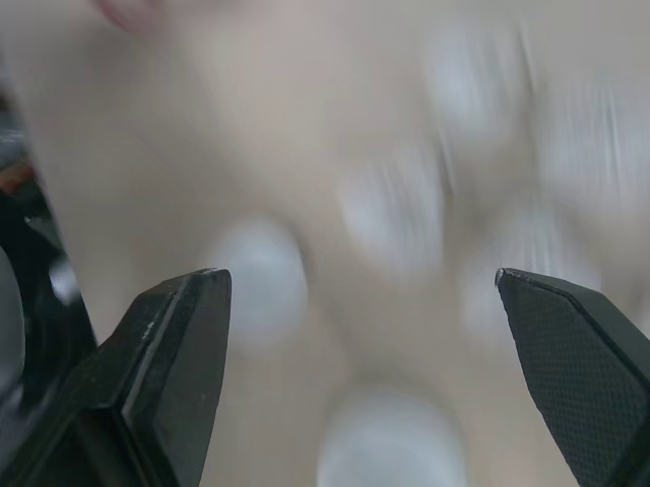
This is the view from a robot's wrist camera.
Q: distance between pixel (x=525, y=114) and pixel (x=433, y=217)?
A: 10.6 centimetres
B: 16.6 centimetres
A
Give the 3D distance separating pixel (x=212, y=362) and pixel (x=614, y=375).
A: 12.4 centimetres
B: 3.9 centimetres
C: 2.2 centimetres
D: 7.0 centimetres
D
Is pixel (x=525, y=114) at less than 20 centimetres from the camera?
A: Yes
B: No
B
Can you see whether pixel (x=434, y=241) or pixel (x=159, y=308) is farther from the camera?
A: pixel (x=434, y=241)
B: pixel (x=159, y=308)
A
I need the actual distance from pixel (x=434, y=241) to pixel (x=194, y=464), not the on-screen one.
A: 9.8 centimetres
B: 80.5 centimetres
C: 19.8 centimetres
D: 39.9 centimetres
C
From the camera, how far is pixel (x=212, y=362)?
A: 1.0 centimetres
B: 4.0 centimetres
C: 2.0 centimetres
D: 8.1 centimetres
D
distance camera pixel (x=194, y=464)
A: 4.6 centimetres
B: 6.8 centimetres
B
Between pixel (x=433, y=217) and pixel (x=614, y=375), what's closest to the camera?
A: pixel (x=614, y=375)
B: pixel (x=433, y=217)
A
